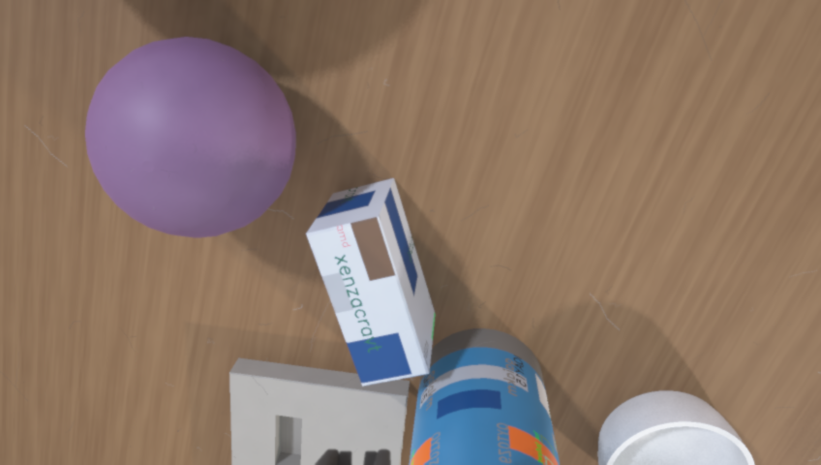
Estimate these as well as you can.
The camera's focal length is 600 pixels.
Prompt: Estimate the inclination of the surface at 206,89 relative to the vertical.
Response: about 40°

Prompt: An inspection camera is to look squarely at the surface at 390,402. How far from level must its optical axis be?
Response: about 90°

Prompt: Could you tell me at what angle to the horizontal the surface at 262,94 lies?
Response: about 77°

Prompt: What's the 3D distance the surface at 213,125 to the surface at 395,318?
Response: about 9cm

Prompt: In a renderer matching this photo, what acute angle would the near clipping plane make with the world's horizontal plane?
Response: about 23°

